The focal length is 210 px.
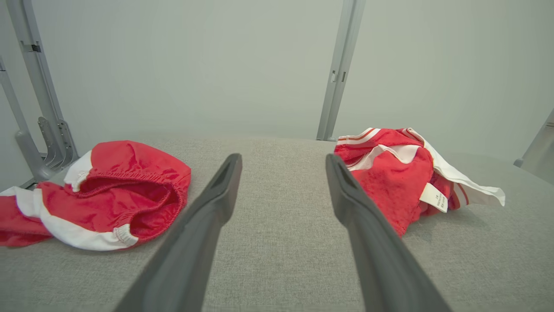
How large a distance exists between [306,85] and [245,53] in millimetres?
237

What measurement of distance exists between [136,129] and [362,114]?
879 mm

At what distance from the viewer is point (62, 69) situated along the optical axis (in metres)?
0.692

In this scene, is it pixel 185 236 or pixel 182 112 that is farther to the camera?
pixel 182 112

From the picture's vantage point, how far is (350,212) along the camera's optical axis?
78 millimetres

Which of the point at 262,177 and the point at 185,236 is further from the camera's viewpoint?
the point at 262,177

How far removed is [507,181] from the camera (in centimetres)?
44.0

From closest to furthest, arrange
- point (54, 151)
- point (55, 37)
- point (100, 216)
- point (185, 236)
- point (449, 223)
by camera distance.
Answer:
point (185, 236)
point (100, 216)
point (449, 223)
point (55, 37)
point (54, 151)

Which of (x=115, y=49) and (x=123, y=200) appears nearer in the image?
(x=123, y=200)

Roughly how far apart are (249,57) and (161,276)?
744 mm

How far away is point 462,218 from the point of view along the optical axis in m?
0.309

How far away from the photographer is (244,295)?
197mm

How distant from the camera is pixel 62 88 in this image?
0.719 meters

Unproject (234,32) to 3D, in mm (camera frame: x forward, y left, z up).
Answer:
(676, 135, 375)

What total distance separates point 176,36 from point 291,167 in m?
0.601

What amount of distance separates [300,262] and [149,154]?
26.6 centimetres

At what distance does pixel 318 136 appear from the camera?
0.860 meters

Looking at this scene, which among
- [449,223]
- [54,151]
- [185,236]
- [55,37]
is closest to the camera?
[185,236]

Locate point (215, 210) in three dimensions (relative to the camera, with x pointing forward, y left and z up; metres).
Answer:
(0.078, 0.022, -0.023)

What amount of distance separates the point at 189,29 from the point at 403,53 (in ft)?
2.385

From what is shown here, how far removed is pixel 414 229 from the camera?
280 millimetres

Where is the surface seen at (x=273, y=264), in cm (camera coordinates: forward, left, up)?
(22.3, 0.4, -12.3)

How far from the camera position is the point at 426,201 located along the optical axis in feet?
0.836
